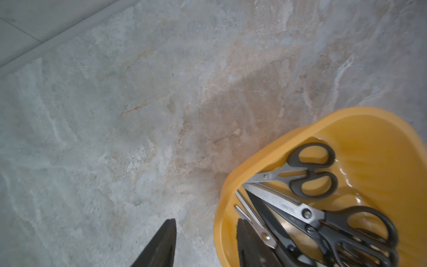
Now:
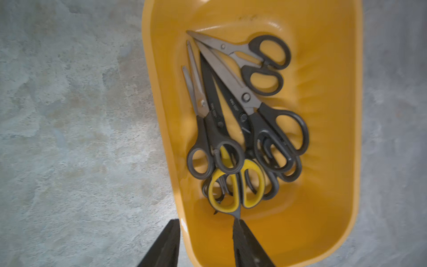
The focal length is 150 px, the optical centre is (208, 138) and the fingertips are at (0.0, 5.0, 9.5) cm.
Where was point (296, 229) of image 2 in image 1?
out of view
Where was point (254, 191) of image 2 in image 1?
out of view
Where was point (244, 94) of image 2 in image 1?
[303, 211]
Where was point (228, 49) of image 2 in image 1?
[271, 176]
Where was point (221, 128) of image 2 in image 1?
[294, 252]
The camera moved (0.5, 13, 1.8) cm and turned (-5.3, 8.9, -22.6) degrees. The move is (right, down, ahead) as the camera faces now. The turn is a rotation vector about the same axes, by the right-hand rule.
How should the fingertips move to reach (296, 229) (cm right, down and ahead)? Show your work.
Match in image 1: out of view, so can't triangulate
Depth by eye: about 16.5 cm
Right of the camera: about 9.7 cm
Down from the camera: about 9.4 cm
From the fingertips = (right, down, depth) - fingertips = (9.7, 9.4, 16.5) - (0.0, 5.0, 9.5) = (9.7, 4.4, 7.0) cm
Between the fingers? no
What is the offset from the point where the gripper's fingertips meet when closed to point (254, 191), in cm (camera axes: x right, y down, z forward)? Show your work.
Match in image 1: out of view, so can't triangulate
Depth by eye: about 17.9 cm
Right of the camera: about 5.4 cm
Down from the camera: about 6.0 cm
From the fingertips = (right, down, depth) - fingertips = (5.4, 6.0, 17.9) - (0.0, 5.0, 9.5) = (5.4, 1.0, 8.4) cm
Between the fingers? no
